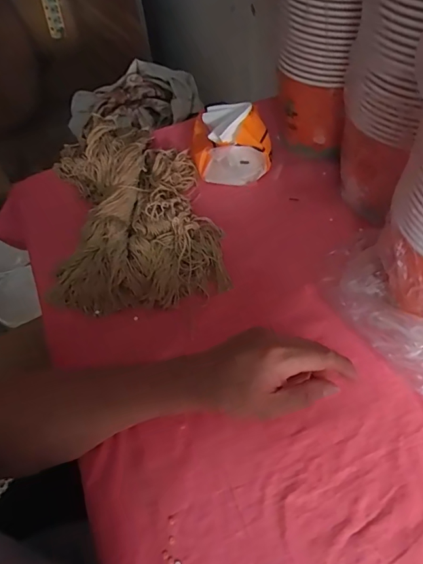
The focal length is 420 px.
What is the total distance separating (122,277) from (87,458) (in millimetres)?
211

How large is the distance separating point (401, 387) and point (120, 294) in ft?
1.14

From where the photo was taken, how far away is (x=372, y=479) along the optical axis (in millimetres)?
397

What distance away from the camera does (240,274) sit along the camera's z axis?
0.60m

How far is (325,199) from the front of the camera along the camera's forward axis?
62.4 cm

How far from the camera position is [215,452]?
1.399ft

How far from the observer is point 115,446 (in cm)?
43.3

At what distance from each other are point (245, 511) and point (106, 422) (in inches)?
6.17

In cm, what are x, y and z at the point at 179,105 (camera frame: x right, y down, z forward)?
(-9.3, -50.7, 121.5)

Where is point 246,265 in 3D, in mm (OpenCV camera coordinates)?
(50, -24, 602)

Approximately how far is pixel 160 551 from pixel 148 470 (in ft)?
0.23

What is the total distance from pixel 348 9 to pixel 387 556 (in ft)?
1.89

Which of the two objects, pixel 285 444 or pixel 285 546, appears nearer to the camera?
pixel 285 546

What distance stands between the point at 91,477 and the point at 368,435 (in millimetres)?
284

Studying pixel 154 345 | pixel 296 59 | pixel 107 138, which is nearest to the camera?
pixel 154 345

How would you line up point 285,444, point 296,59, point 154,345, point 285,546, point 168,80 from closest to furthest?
point 285,546 < point 285,444 < point 154,345 < point 296,59 < point 168,80

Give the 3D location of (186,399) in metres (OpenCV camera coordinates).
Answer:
(-0.024, 0.110, 0.394)

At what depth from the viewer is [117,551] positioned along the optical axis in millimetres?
385

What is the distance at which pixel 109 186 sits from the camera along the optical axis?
61.9 cm

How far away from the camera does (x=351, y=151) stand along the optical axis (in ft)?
1.80

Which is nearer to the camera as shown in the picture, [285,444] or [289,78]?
[285,444]

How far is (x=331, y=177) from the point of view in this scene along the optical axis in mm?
639

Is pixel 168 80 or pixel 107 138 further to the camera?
pixel 168 80
